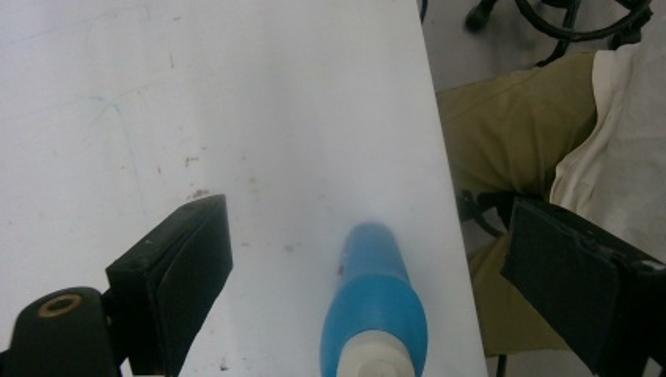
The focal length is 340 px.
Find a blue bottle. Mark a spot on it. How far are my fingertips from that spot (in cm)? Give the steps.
Where the fingertips would meet: pixel (362, 211), depth ≈ 11.4 cm
Blue bottle: pixel (376, 307), depth ≈ 16.2 cm
Ahead = object depth − fingertip depth = 16.2 − 11.4 = 4.8 cm
Right of the fingertips ≈ 1.1 cm
Down from the fingertips ≈ 4.9 cm
Total distance = √(ahead² + right² + down²) = √(4.8² + 1.1² + 4.9²) = 6.9 cm
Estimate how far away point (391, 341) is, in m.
0.145
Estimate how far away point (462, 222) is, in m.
0.866
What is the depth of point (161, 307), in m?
0.064
